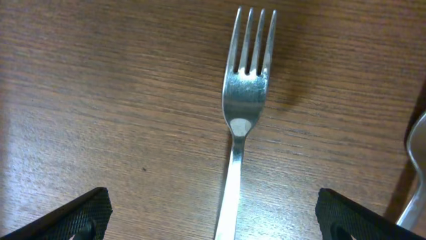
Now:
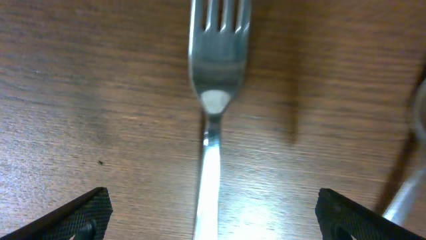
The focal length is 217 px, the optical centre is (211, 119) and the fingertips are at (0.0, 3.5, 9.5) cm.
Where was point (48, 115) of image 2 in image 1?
[109, 129]
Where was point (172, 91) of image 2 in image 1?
[207, 116]
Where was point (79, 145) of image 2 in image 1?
[129, 154]
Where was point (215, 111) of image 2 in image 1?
[240, 134]
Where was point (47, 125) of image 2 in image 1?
[107, 136]
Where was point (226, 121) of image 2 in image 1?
[248, 143]
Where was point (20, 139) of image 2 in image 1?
[85, 146]
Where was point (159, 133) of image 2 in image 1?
[193, 148]
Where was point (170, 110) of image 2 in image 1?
[204, 131]
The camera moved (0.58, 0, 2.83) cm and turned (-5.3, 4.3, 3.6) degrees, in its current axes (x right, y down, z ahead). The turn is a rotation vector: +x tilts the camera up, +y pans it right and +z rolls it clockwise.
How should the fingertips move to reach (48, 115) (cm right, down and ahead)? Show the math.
In image 1: (109, 129)
Lens distortion: small
With the camera's turn undone = (109, 129) rotated by (5.3, -4.3, -3.6) degrees = (89, 116)
Shift in x = 89 − 48 = 41 px
Pixels from centre = 89 − 211 = -122 px
Depth = (focal length × move right − pixels from centre × move ahead) / shift = (217 × 0.58 − (-122) × 2.83) / 41 = (125.86 − (-345.26)) / 41 = 471.12 / 41 = 11.5 cm
Right of the camera = (x − centre x) × depth / focal length = (48 − 211) × 11.5 / 217 = -8.6 cm
Down from the camera = (y − centre y) × depth / focal length = (115 − 119) × 11.5 / 217 = -0.2 cm
From the fingertips = (right, down, depth) − fingertips = (-8.6, -0.2, 11.5) − (0.0, 3.5, 9.5) = (-8.6, -3.7, 2.0) cm
Would the fingertips close on that exact spot? no
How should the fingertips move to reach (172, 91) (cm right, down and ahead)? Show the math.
In image 1: (207, 116)
Lens distortion: small
With the camera's turn undone = (207, 116) rotated by (5.3, -4.3, -3.6) degrees = (190, 97)
Shift in x = 190 − 172 = 18 px
Pixels from centre = 190 − 211 = -21 px
Depth = (focal length × move right − pixels from centre × move ahead) / shift = (217 × 0.58 − (-21) × 2.83) / 18 = (125.86 − (-59.43)) / 18 = 185.29 / 18 = 10.3 cm
Right of the camera = (x − centre x) × depth / focal length = (172 − 211) × 10.3 / 217 = -1.9 cm
Down from the camera = (y − centre y) × depth / focal length = (91 − 119) × 10.3 / 217 = -1.3 cm
From the fingertips = (right, down, depth) − fingertips = (-1.9, -1.3, 10.3) − (0.0, 3.5, 9.5) = (-1.9, -4.8, 0.8) cm
Would the fingertips close on that exact spot? no
